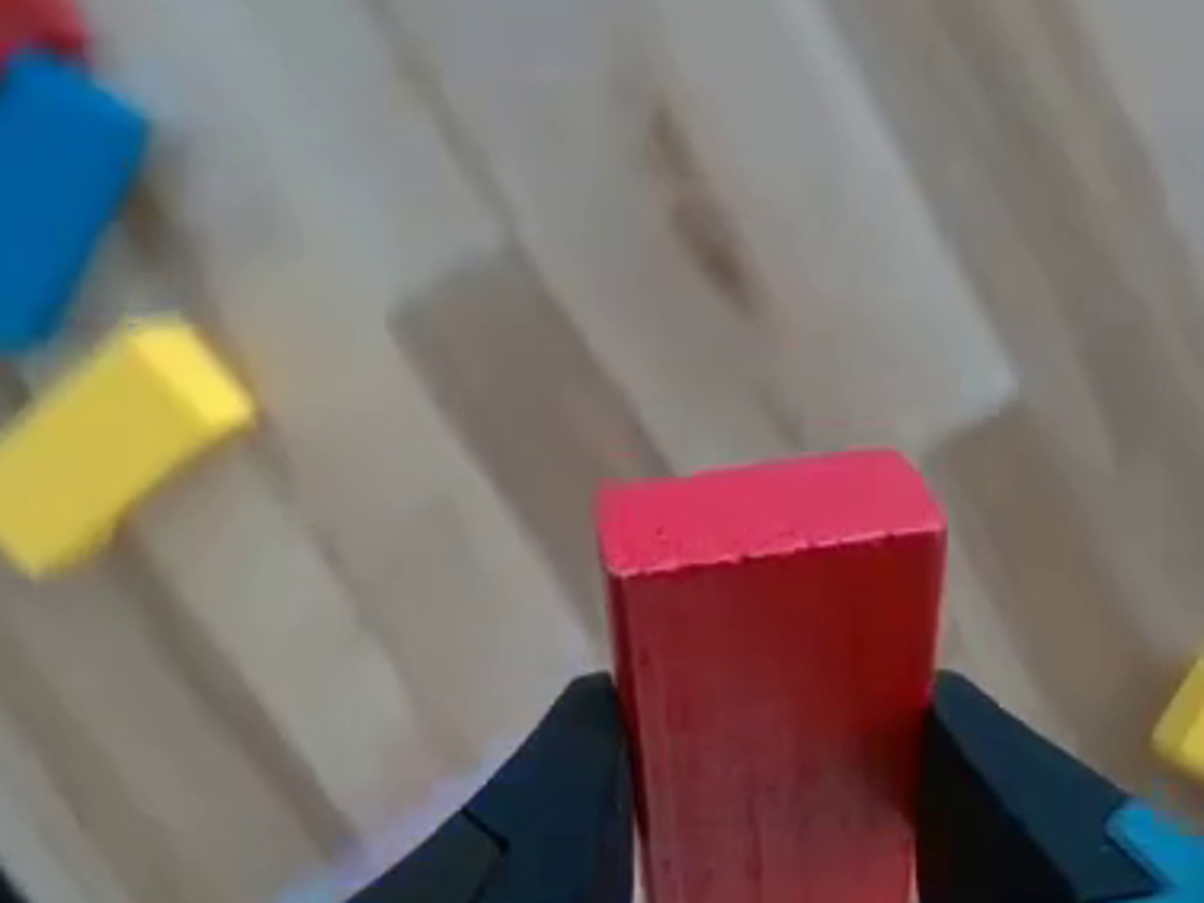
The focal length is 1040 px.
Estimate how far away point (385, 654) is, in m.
0.286
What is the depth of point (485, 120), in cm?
25.4
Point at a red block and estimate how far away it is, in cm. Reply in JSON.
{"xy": [773, 558], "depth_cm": 8.6}
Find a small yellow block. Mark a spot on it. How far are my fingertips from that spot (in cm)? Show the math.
Where the fingertips would meet: pixel (760, 723), depth ≈ 10.9 cm
Small yellow block: pixel (132, 414), depth ≈ 23.8 cm
Forward = object depth − fingertip depth = 23.8 − 10.9 = 12.9 cm
Right of the fingertips ≈ -13.2 cm
Down from the fingertips ≈ -4.9 cm
Total distance = √(forward² + right² + down²) = √(12.9² + (-13.2)² + (-4.9)²) = 19.1 cm
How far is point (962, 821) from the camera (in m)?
0.084
